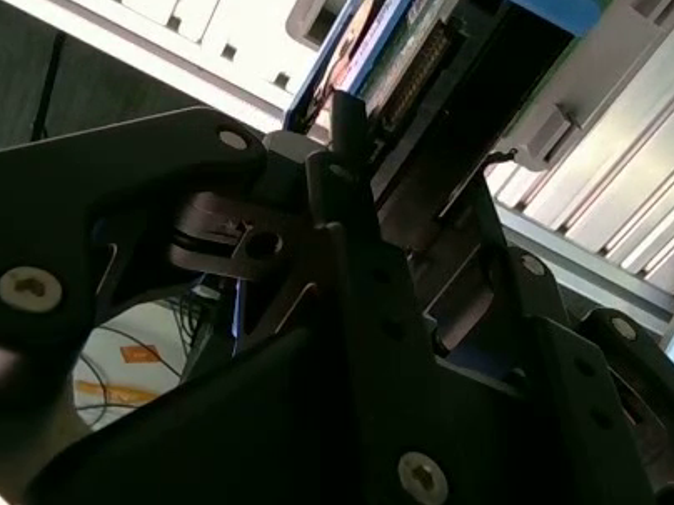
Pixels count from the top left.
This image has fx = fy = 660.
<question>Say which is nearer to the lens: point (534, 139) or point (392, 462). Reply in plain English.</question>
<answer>Point (392, 462) is in front.</answer>
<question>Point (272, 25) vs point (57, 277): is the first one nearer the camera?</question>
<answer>No.</answer>
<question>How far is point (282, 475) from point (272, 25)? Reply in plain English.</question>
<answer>Somewhere around 15.5 in.</answer>
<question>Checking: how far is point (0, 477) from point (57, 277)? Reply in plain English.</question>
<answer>roughly 0.8 in</answer>
